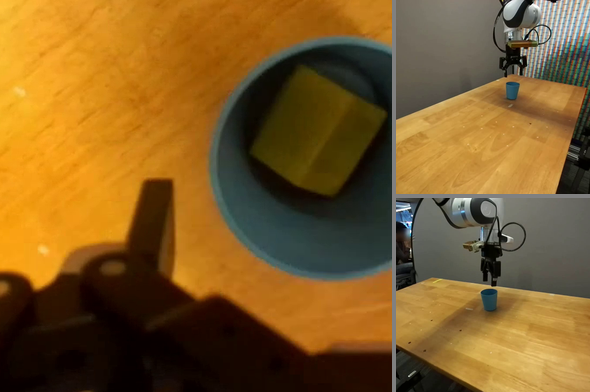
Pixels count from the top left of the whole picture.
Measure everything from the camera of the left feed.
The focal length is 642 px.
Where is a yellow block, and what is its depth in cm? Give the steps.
Pixel: (318, 130)
Edges: (287, 183), (343, 87)
Apparent span = sqrt((343 - 287)^2 + (183 - 87)^2) = 111 px
Real span: about 4.2 cm
Distance = focal length * real span / apparent span = 642 * 4.2 / 111 = 24.3 cm
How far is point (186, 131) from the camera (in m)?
0.276
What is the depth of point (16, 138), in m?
0.281
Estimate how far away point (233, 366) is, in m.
0.083
